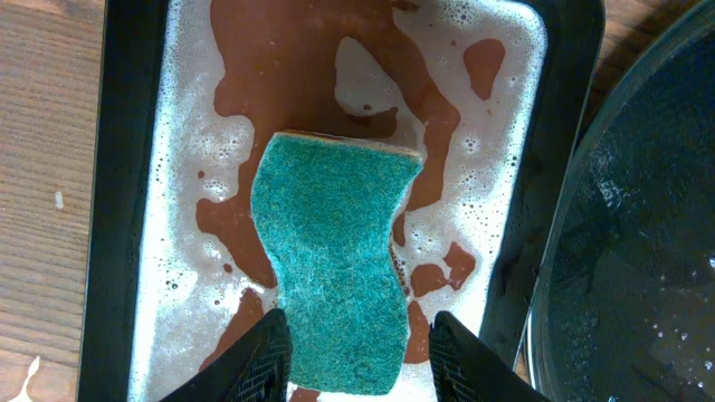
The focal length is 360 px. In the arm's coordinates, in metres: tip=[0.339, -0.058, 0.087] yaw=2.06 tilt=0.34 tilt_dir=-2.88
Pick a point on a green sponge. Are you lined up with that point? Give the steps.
Green sponge: at (333, 257)
Spot straight below the gripper: (347, 259)
Gap right in the image ≈ -0.006 m
Gap up in the image ≈ 0.001 m
Image right, in the arm's axes = (cos(yaw), sin(yaw)) = (cos(2.06), sin(2.06)) = (-0.470, 0.883)
Image up, in the arm's axes = (-sin(yaw), cos(yaw)) = (-0.883, -0.470)
Move = gap right × image right + gap up × image up = -0.006 × (-0.470, 0.883) + 0.001 × (-0.883, -0.470) = (0.002, -0.006) m
Target = tip + move = (0.339, -0.058) + (0.002, -0.006) = (0.341, -0.064) m
Length of the move = √(0.002² + (-0.006)²) = 0.006 m
Lined up (within 0.02 m)? 0.006 < 0.02, so yes
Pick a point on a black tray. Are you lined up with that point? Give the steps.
Black tray: at (118, 168)
Spot straight below the gripper: (347, 259)
Gap right in the image ≈ -0.104 m
Gap up in the image ≈ 0.039 m
Image right, in the arm's axes = (cos(yaw), sin(yaw)) = (cos(2.06), sin(2.06)) = (-0.470, 0.883)
Image up, in the arm's axes = (-sin(yaw), cos(yaw)) = (-0.883, -0.470)
Move = gap right × image right + gap up × image up = -0.104 × (-0.470, 0.883) + 0.039 × (-0.883, -0.470) = (0.014, -0.110) m
Target = tip + move = (0.339, -0.058) + (0.014, -0.110) = (0.353, -0.168) m
Length of the move = √(0.014² + (-0.110)²) = 0.111 m
Lined up (within 0.02 m)? 0.111 ≥ 0.02, so no
